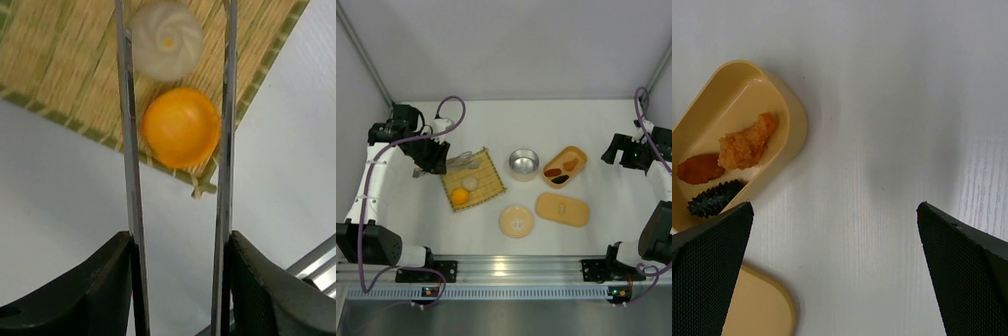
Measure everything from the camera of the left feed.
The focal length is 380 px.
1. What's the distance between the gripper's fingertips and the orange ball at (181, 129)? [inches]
6.8 inches
